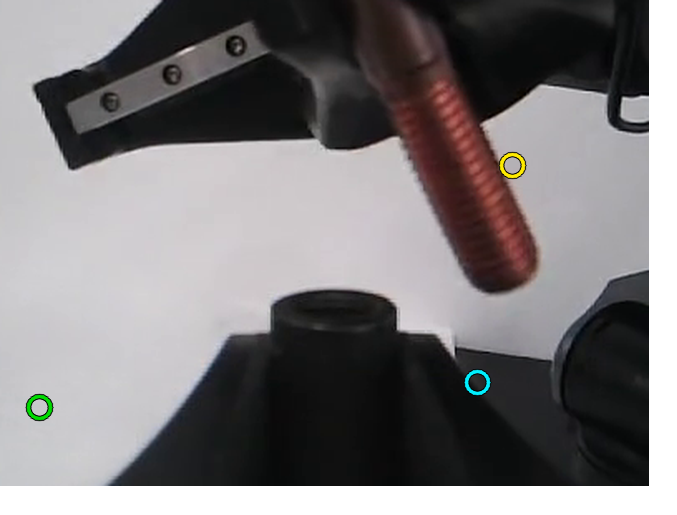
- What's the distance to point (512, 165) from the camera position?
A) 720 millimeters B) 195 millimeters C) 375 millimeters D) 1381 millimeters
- A
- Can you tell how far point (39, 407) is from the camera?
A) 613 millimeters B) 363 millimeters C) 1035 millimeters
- A
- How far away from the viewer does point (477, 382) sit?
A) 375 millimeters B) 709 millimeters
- B
